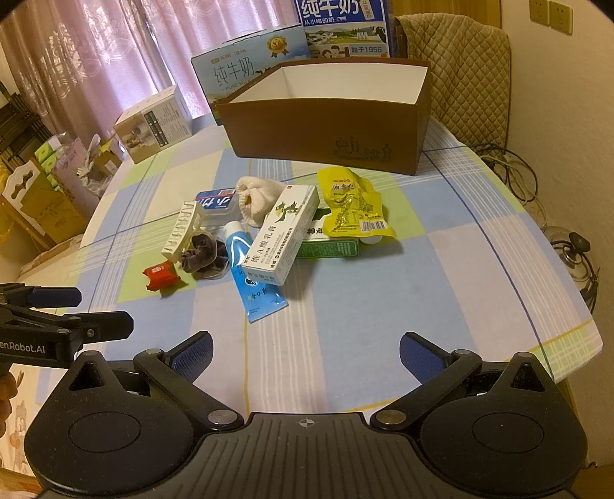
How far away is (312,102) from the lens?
360 mm

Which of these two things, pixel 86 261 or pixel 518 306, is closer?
pixel 518 306

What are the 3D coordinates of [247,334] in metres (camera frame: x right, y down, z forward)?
(-0.063, 0.073, 0.294)

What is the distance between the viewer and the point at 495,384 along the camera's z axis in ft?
0.20

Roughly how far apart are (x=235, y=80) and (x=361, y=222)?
20.70 inches

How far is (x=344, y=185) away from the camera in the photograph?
324 millimetres

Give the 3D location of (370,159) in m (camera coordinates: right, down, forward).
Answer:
(0.095, -0.160, 0.405)

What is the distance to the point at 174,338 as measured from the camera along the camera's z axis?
0.31 metres

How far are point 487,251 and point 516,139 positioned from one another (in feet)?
2.69

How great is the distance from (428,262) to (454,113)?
0.73 meters

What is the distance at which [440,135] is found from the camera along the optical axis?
0.45 metres

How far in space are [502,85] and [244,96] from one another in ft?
2.73

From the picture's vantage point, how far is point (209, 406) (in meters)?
0.06

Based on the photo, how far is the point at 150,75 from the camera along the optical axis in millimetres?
1173

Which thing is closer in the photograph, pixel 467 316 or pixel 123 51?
pixel 467 316

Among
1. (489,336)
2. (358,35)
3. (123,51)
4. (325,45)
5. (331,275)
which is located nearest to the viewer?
(489,336)

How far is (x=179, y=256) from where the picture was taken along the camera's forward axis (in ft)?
1.15

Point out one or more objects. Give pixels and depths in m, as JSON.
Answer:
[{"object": "checked tablecloth", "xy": [384, 292], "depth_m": 0.292}]
